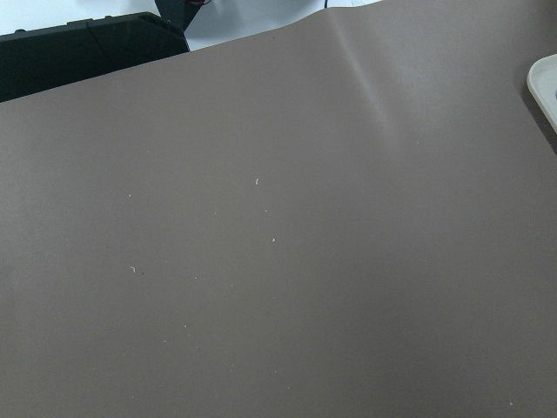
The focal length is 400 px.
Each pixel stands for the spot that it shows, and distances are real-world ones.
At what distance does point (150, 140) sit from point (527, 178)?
43.4 cm

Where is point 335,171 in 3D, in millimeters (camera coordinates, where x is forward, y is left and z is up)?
(462, -65, 46)

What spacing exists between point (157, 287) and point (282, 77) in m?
0.29

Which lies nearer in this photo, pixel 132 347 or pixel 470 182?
pixel 132 347

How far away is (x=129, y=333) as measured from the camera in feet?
1.37

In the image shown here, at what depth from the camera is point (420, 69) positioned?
19.65 inches

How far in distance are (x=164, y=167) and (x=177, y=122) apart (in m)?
0.06

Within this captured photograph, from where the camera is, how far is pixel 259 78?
0.51 metres

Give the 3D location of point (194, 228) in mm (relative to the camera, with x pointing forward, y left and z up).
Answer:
(449, 93, -19)

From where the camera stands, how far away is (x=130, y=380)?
0.40 metres

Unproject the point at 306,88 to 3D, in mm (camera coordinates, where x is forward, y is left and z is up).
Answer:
(499, -34, 151)

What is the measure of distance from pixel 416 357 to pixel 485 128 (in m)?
0.27

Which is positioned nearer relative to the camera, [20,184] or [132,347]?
[132,347]

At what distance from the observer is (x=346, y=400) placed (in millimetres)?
386

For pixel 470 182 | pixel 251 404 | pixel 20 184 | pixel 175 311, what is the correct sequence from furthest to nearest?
pixel 20 184, pixel 470 182, pixel 175 311, pixel 251 404

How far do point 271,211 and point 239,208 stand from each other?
1.39 inches

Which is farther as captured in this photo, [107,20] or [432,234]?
[107,20]

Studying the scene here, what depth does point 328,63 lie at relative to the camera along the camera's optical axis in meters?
0.51

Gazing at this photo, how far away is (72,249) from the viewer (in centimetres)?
44.8

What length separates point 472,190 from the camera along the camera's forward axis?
0.45 metres

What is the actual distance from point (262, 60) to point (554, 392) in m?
0.48

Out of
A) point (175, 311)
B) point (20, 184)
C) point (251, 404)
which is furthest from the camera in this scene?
point (20, 184)

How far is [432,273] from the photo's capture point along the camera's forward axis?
41.9cm
